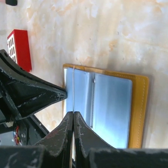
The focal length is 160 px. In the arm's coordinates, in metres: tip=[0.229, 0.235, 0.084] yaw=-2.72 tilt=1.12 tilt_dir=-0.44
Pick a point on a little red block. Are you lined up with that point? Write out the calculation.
Little red block: at (19, 49)
Where the gripper would land if lowered vertically: (117, 106)
Offset right in the image ≈ -0.277 m
Offset up in the image ≈ 0.090 m
Image right, in the arm's axes = (cos(yaw), sin(yaw)) = (cos(-2.72), sin(-2.72)) = (-0.912, -0.409)
Image up, in the arm's axes = (-sin(yaw), cos(yaw)) = (0.409, -0.912)
Move = offset right × image right + offset up × image up = -0.277 × (-0.912, -0.409) + 0.090 × (0.409, -0.912) = (0.289, 0.031) m
Target = tip + move = (0.229, 0.235) + (0.289, 0.031) = (0.518, 0.266) m
Distance to move = √(0.289² + 0.031²) = 0.291 m
Lined up (within 0.02 m)? 0.291 ≥ 0.02, so no
